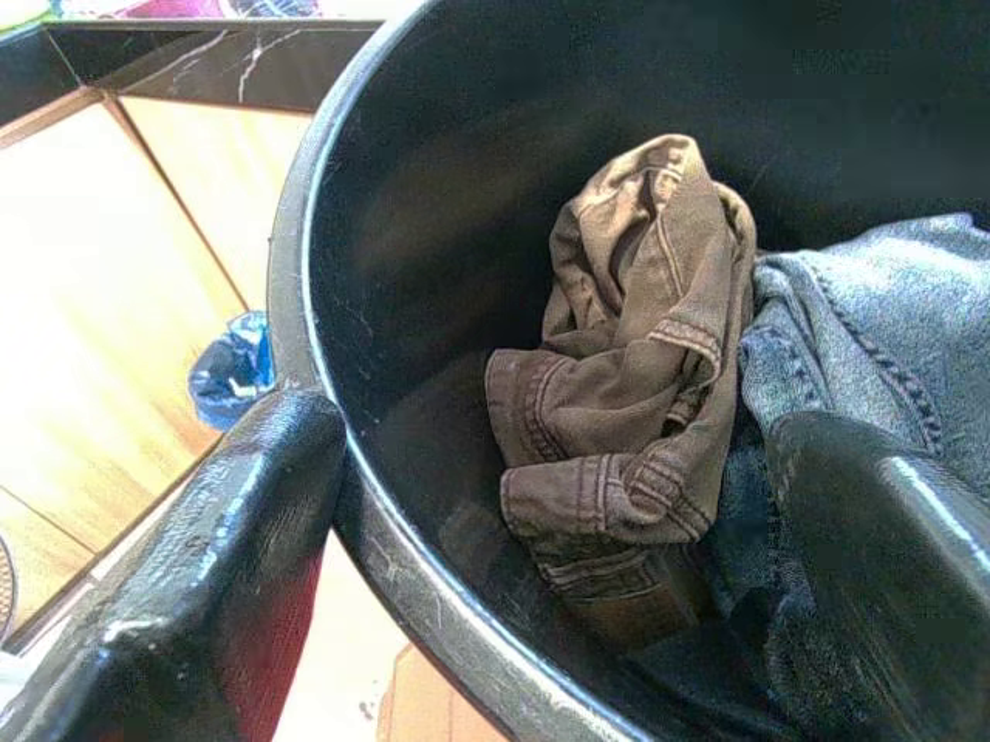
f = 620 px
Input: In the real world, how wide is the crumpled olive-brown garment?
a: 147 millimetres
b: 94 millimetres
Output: b: 94 millimetres
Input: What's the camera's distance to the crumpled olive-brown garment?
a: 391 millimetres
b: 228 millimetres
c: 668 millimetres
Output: b: 228 millimetres
